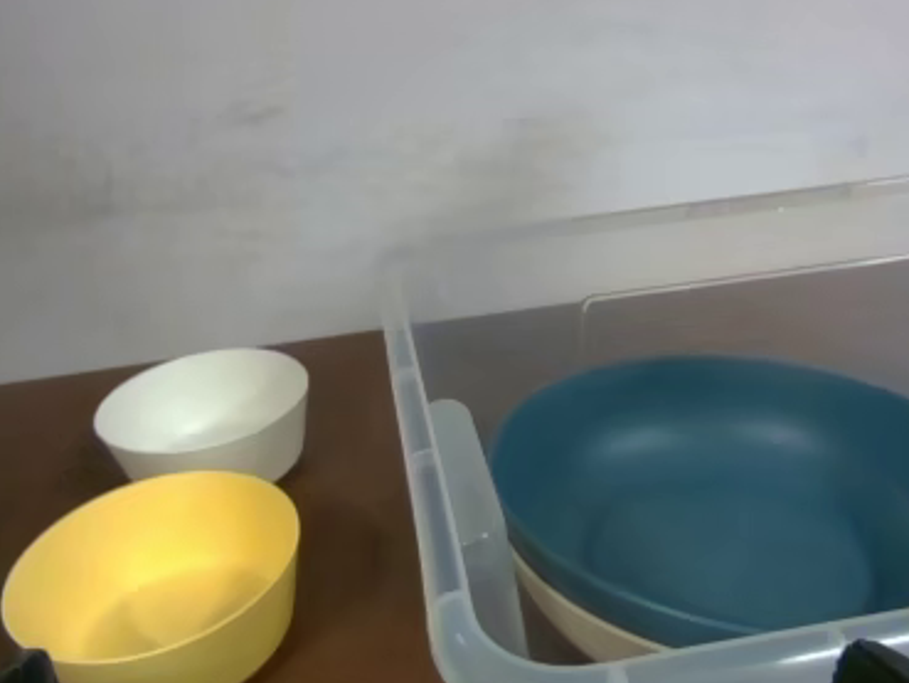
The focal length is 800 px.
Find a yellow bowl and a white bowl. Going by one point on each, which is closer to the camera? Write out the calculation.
Yellow bowl: pixel (149, 588), depth ≈ 37.3 cm
White bowl: pixel (203, 413), depth ≈ 49.9 cm
Comparison: 37.3 < 49.9
Closer: yellow bowl
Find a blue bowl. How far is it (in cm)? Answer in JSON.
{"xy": [745, 499], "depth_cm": 36.2}
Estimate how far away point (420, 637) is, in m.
0.339
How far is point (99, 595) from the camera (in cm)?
35.7
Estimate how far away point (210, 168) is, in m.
0.568
